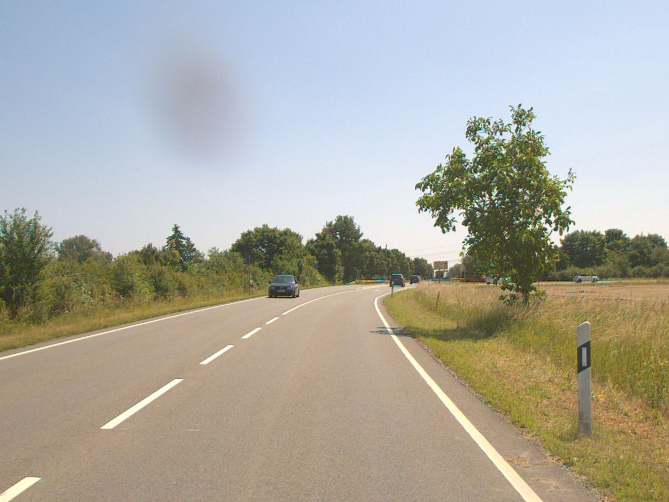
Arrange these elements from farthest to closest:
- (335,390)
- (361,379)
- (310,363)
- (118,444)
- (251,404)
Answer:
(310,363) → (361,379) → (335,390) → (251,404) → (118,444)

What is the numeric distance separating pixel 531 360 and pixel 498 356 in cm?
125

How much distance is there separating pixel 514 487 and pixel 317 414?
11.4 feet

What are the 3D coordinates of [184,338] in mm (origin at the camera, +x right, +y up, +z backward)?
(-3462, -1935, -19769)

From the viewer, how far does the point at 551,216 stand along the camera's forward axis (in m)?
23.5

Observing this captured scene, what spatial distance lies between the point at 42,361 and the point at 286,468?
9.11 m

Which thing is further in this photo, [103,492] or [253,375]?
[253,375]

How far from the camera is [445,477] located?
6457 mm

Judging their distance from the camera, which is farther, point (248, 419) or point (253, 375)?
point (253, 375)

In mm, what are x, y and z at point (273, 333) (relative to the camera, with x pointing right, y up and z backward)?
(-1553, -2004, -21788)

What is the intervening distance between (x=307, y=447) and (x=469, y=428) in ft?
6.01

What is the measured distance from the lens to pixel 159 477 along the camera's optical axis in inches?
252

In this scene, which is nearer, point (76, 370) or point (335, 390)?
point (335, 390)

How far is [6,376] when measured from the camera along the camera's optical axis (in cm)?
1236

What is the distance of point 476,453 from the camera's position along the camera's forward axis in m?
7.34

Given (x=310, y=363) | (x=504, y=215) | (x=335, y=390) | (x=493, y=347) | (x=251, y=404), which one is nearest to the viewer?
(x=251, y=404)

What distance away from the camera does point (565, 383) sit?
12614 mm

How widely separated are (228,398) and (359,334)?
462 inches

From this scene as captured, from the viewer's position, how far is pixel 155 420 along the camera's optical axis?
8827 millimetres

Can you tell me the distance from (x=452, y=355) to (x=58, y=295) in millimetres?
17611

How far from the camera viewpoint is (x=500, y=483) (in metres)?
6.19

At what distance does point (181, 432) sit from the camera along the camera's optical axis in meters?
8.18

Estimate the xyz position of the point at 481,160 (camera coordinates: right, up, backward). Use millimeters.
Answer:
(4090, 2401, -23693)
